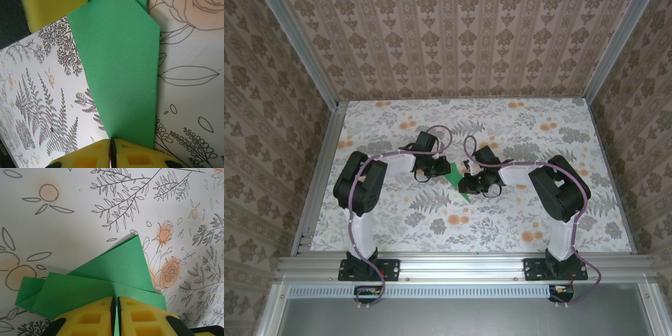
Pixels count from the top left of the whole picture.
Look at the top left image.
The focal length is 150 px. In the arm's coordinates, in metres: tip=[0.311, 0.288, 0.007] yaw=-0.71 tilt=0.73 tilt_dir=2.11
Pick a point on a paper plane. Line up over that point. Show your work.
Paper plane: at (122, 67)
Where the gripper would land: (114, 144)
Gap right in the image ≈ 0.007 m
Gap up in the image ≈ 0.050 m
Image right, in the arm's axes = (cos(yaw), sin(yaw)) = (cos(-0.71), sin(-0.71)) = (0.758, -0.652)
Image up, in the arm's axes = (-sin(yaw), cos(yaw)) = (0.652, 0.758)
Move = gap right × image right + gap up × image up = 0.007 × (0.758, -0.652) + 0.050 × (0.652, 0.758) = (0.038, 0.033) m
Target = tip + move = (0.311, 0.288) + (0.038, 0.033) = (0.349, 0.321) m
Distance to move = √(0.038² + 0.033²) = 0.050 m
Lined up before the move (within 0.02 m)? 0.050 ≥ 0.02, so no
